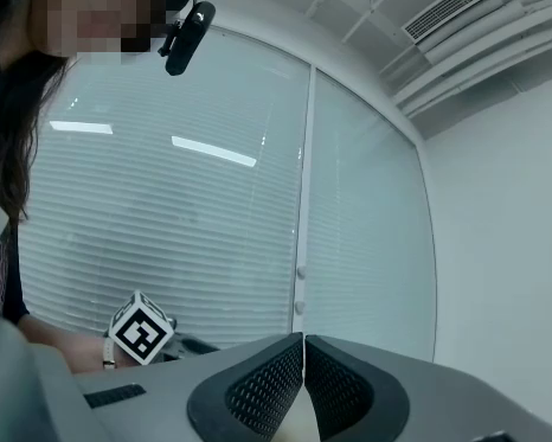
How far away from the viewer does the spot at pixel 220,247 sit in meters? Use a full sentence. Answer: The spot at pixel 220,247 is at a depth of 0.496 m.
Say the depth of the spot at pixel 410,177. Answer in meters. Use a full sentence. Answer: The picture puts the spot at pixel 410,177 at a depth of 1.057 m.
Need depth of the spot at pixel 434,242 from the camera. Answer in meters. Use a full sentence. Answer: Seen from the camera, the spot at pixel 434,242 lies at a depth of 0.988 m.
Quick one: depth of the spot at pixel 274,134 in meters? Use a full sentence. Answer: In this image, the depth of the spot at pixel 274,134 is roughly 0.672 m.
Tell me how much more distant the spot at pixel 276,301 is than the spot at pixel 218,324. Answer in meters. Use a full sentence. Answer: How much farther the spot at pixel 276,301 is than the spot at pixel 218,324 from the camera: 0.074 m.
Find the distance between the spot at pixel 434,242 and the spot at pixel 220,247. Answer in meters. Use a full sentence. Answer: The segment joining the spot at pixel 434,242 and the spot at pixel 220,247 has a length of 1.380 m.
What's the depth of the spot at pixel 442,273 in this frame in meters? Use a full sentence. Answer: The depth of the spot at pixel 442,273 is 0.939 m.
